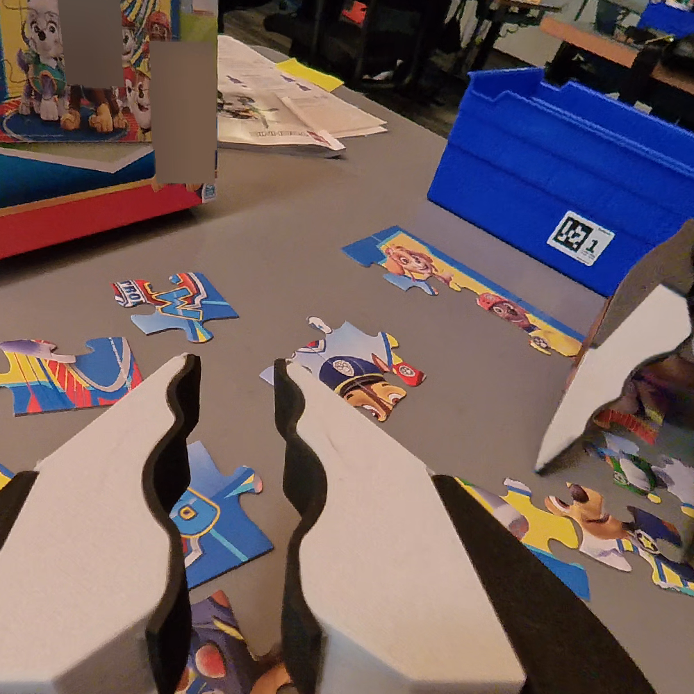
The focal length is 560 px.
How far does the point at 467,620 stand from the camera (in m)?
0.071

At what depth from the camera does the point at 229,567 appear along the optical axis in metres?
0.188

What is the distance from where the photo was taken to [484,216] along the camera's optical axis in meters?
0.549

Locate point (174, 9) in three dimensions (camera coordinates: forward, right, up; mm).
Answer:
(314, -97, 177)

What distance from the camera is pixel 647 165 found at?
47.6 centimetres

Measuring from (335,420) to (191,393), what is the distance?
0.031 meters

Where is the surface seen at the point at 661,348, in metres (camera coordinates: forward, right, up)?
(0.292, 0.139, -0.005)

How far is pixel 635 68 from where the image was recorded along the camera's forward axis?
1.598m

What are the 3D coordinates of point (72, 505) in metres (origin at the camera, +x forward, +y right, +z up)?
(0.079, -0.043, -0.025)

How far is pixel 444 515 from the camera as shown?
0.291 ft

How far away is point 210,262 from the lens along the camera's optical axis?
0.345 meters

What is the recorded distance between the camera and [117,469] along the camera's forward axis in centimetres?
8.8

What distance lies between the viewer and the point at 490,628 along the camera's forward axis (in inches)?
2.76
